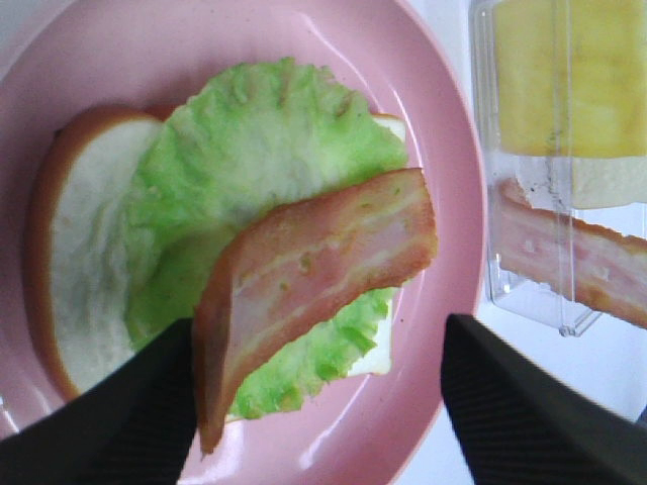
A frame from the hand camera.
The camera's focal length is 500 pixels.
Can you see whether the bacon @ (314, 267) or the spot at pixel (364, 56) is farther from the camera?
the spot at pixel (364, 56)
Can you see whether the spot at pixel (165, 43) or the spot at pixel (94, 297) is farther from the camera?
the spot at pixel (165, 43)
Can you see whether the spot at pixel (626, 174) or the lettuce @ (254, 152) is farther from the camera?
the spot at pixel (626, 174)
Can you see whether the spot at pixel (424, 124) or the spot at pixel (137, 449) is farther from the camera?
the spot at pixel (424, 124)
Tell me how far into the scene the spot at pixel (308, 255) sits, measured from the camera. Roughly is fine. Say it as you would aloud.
one hundred sixty-one millimetres
